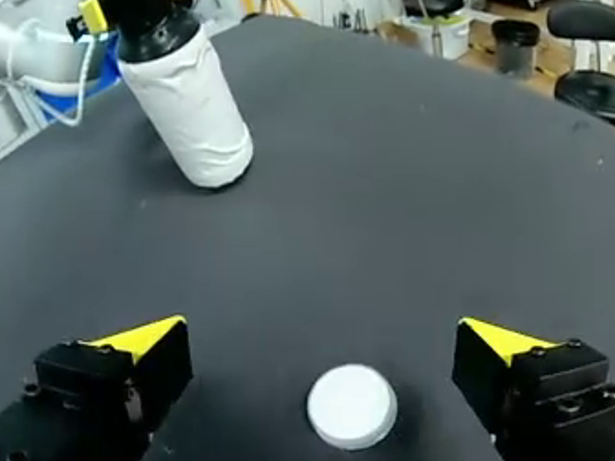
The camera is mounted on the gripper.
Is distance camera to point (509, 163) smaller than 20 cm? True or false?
false

